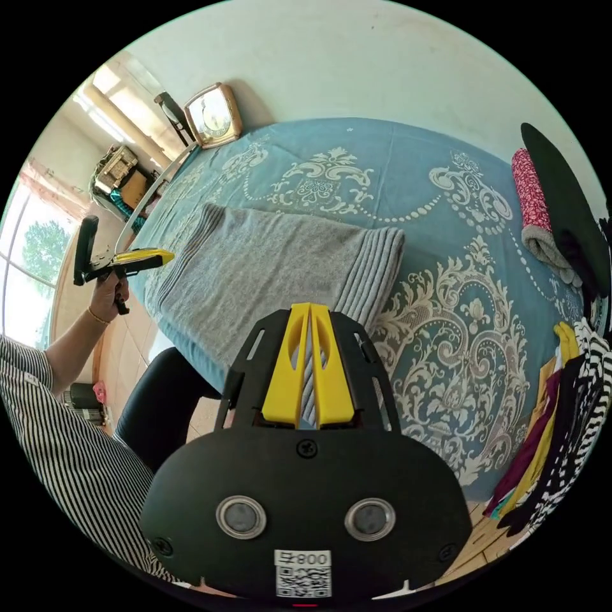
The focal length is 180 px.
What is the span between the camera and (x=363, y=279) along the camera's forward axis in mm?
256

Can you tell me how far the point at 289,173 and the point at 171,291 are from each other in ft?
1.496

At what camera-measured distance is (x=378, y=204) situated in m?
0.326

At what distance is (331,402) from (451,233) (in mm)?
389

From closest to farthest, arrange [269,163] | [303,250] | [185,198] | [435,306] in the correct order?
[435,306] → [303,250] → [269,163] → [185,198]

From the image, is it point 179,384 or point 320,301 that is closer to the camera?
point 320,301

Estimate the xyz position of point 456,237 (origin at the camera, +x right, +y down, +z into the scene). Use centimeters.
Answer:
(29.1, -14.3, 26.0)

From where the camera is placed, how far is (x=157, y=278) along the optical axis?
0.487 meters

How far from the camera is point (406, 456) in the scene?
0.132 feet

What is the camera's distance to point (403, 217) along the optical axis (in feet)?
0.991

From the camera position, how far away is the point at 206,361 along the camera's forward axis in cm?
30.4

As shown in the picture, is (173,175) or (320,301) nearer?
(320,301)

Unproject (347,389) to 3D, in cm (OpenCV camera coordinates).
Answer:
(1.6, 3.2, 6.8)

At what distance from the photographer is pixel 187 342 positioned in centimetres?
33.6

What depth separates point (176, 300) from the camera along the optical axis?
1.164 feet

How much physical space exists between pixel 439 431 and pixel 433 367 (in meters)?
0.108

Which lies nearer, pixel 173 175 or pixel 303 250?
pixel 303 250

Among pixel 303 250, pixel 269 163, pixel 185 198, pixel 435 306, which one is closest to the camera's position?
pixel 435 306

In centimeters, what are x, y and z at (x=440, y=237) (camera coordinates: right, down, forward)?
(25.5, -14.0, 26.9)

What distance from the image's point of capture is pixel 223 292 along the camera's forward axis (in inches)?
12.93

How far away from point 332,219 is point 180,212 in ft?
2.173

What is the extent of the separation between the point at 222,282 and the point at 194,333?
11.8cm

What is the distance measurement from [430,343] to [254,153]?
832 millimetres
